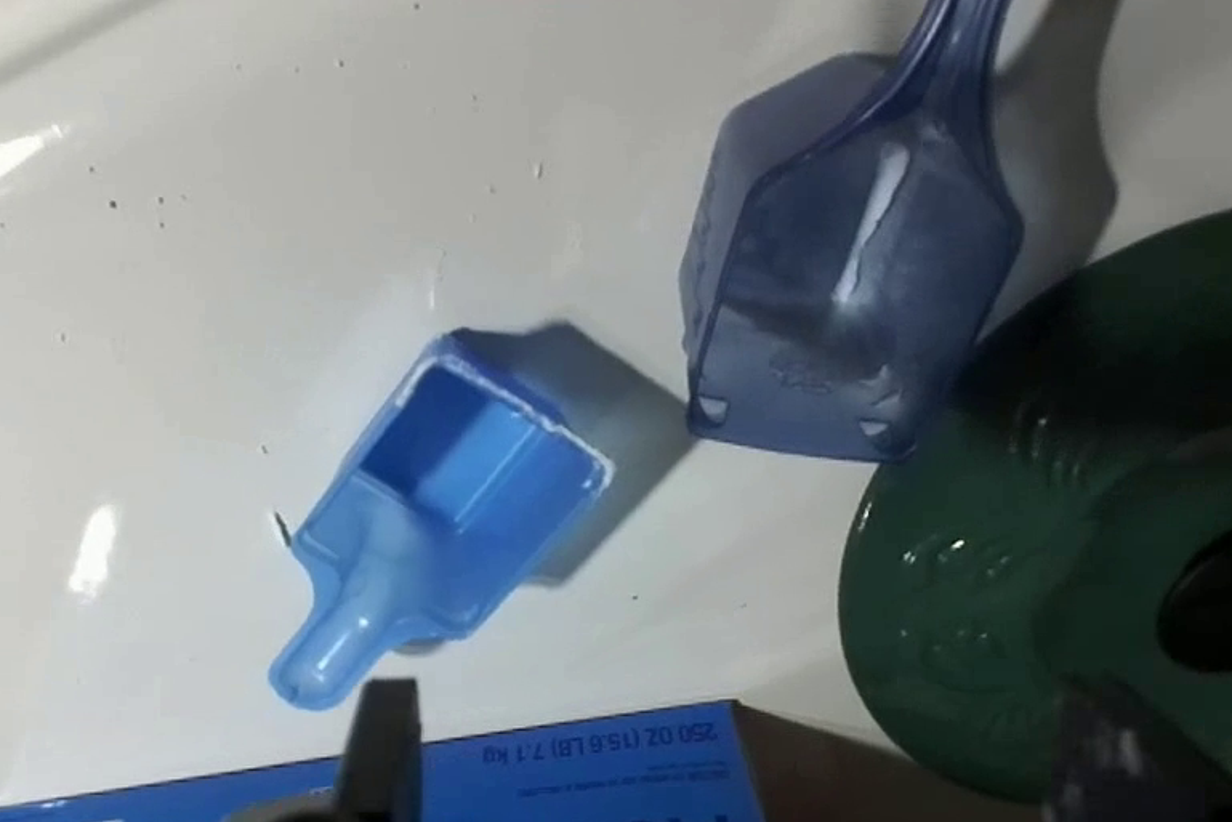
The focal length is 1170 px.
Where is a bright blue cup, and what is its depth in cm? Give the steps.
Pixel: (465, 473)
Endpoints: (331, 485), (494, 610)
Span in the image = sqrt((494 - 331)^2 + (610 - 485)^2) = 205 px
True span: about 6.3 cm
Distance = focal length * true span / span in the image = 1170 * 6.3 / 205 = 36.0 cm
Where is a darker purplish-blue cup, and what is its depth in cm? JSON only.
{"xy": [849, 274], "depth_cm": 26.7}
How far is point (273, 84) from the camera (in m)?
0.31
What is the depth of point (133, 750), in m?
0.43
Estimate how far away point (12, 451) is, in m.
0.36
